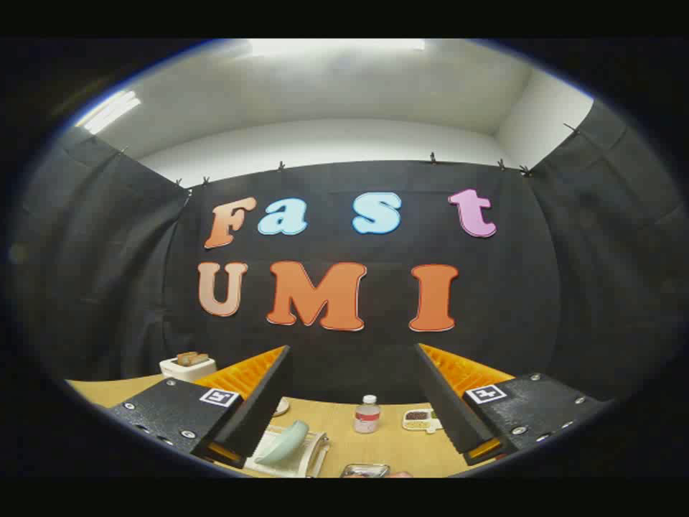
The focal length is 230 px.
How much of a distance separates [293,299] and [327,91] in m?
1.652

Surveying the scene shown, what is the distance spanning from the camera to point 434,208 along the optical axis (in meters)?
0.870

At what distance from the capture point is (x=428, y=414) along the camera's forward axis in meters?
0.567

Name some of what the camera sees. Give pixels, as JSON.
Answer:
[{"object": "dish rack", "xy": [303, 459]}]

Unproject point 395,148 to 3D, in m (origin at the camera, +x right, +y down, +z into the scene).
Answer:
(0.338, -0.851, 1.407)

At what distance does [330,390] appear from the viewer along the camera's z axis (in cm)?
72.8

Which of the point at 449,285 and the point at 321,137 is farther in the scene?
the point at 321,137

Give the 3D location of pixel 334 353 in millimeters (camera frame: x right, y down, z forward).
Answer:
(-35, 384, 768)

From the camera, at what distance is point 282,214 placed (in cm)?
96.0

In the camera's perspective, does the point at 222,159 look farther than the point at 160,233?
Yes

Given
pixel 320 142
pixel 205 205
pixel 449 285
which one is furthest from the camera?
pixel 320 142

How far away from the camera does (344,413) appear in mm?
625

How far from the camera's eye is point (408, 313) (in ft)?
2.533

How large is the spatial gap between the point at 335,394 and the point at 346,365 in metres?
0.145

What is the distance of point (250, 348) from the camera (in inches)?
32.38

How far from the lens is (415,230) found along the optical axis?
0.854 m

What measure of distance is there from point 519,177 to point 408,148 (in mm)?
795

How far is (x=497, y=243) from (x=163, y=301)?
150.3 cm
